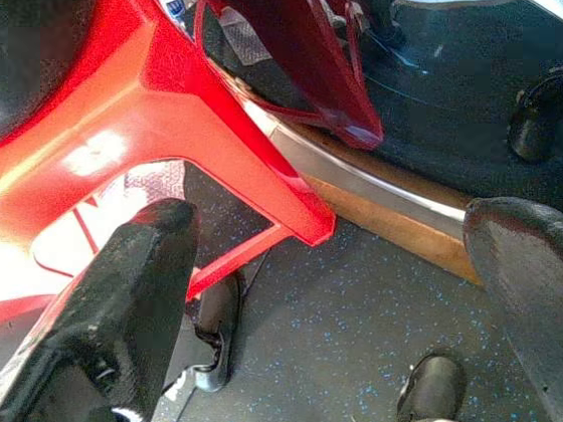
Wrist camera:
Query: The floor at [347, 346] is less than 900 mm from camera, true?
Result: Yes
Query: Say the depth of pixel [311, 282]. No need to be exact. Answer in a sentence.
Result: It's 636 mm away.
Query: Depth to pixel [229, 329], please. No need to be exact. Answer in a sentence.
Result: It's roughly 628 mm from the lens.
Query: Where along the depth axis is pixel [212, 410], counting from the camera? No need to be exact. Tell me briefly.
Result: 636 mm, roughly.
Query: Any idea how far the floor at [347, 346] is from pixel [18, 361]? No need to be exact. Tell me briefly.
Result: About 589 mm apart.
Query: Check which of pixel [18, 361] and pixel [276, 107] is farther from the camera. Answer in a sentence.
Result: That would be pixel [276, 107].
